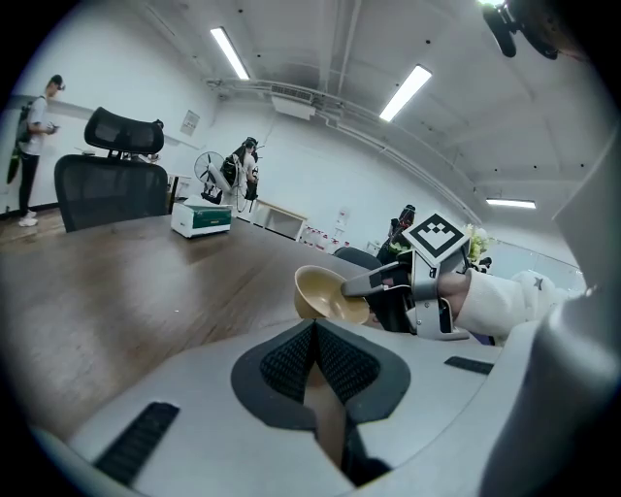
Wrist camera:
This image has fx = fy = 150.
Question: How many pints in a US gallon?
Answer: 8 pints

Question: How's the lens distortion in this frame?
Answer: Strong fisheye, with dark corners

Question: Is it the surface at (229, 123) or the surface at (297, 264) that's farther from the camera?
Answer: the surface at (229, 123)

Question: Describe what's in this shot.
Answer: A fisheye gripper view of a wooden table in a large white room, with a second gripper holding a yellowish bowl, a green and white box, an office chair, and people in the background.

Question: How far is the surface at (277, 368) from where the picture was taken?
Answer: approximately 0.063 m

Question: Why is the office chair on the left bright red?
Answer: It isn't red; the office chair on the left is black.

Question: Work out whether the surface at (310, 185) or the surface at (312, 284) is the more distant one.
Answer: the surface at (310, 185)

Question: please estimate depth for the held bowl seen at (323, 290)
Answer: approximately 0.241 m

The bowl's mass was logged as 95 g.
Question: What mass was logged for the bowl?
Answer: 95 g

